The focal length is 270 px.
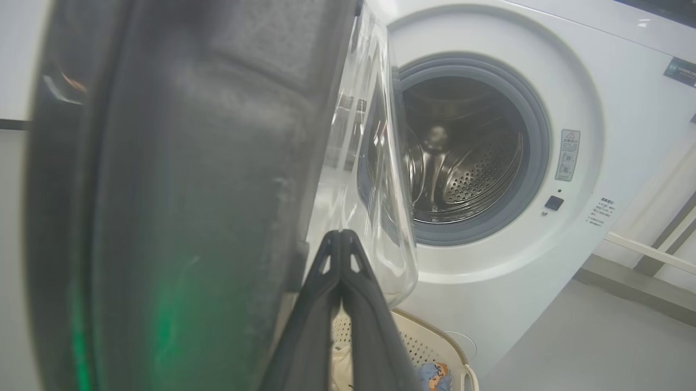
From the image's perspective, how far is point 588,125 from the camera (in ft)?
1.284

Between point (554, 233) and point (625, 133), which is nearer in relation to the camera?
point (625, 133)

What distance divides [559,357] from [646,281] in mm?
1029

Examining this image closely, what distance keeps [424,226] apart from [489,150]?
183mm

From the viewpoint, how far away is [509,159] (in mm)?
447

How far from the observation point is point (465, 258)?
1.743 ft

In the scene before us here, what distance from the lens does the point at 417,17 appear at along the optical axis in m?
0.395

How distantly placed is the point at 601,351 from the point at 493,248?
769 mm

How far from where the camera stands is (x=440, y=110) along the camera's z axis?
0.450m

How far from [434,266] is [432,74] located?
363 millimetres

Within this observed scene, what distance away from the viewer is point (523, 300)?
0.511 meters

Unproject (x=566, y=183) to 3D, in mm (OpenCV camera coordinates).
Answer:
(361, -44, 433)

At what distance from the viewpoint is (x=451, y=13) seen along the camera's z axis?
1.266 ft

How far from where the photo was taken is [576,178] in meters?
0.425

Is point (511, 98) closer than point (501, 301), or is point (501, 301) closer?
point (511, 98)

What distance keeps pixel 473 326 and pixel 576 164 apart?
36.6 centimetres

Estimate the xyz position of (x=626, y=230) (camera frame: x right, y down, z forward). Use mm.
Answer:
(1332, 95, 1224)

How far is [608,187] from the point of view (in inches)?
15.79

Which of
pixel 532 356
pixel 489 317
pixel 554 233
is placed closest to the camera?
pixel 554 233

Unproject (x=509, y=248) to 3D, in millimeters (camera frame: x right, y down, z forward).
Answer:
(303, 72, 498)

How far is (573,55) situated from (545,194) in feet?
0.696

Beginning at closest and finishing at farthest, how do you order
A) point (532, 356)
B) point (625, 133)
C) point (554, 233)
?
point (625, 133) < point (554, 233) < point (532, 356)
